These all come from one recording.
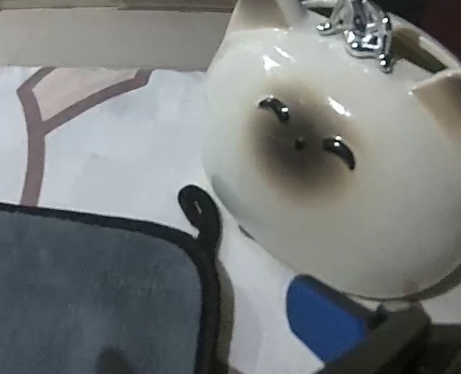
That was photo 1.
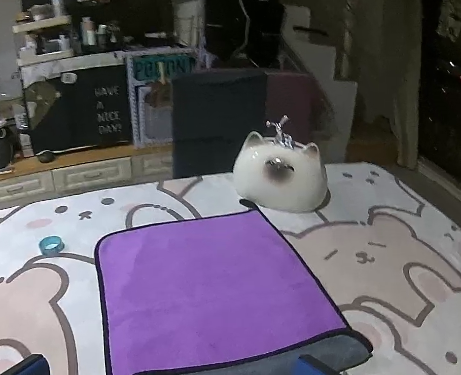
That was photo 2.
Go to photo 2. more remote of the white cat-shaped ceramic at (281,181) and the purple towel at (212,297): The white cat-shaped ceramic.
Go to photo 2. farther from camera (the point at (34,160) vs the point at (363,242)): The point at (34,160).
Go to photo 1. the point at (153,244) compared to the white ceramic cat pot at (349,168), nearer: The white ceramic cat pot at (349,168).
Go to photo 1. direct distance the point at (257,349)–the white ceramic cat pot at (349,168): 9.6 cm.
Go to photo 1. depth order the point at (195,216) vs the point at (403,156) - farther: The point at (195,216).
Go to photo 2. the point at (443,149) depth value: 281.4 cm.
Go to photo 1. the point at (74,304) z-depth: 23.2 cm.
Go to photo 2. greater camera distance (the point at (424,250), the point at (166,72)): The point at (166,72).
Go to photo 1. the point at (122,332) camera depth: 22.4 cm.
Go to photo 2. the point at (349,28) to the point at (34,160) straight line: 229.7 cm.
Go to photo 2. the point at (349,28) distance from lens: 237.4 cm.
